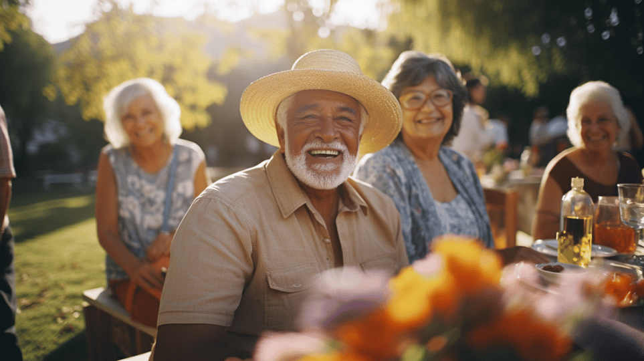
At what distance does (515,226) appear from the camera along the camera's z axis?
4309 mm

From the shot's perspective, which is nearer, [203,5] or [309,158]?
[309,158]

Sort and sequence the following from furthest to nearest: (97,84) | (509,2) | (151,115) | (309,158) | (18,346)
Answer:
(509,2)
(97,84)
(151,115)
(18,346)
(309,158)

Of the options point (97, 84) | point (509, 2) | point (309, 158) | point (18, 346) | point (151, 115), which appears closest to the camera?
point (309, 158)

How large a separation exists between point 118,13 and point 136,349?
6954 mm

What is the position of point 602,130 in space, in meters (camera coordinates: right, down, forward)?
(1.99, -0.35, 2.70)

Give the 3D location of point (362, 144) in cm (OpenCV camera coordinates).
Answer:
(28, -25, 264)

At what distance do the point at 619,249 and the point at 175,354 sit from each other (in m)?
2.27

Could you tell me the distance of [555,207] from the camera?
109 inches

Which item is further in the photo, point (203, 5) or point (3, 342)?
point (203, 5)

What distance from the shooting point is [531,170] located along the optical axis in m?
6.92

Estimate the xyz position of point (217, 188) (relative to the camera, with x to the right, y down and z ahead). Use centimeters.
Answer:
(-45, 3, 165)

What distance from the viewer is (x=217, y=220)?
1.53m

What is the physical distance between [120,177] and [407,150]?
7.36 ft

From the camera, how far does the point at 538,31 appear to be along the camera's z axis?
10266mm

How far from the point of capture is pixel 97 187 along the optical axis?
2957 mm

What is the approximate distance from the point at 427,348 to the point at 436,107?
103 inches

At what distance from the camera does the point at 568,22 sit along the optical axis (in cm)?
990

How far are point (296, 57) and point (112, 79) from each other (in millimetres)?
3704

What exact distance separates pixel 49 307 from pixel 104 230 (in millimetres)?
2262

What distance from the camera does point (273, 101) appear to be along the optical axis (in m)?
2.19

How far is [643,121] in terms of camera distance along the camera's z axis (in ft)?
24.3

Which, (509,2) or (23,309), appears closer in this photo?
(23,309)
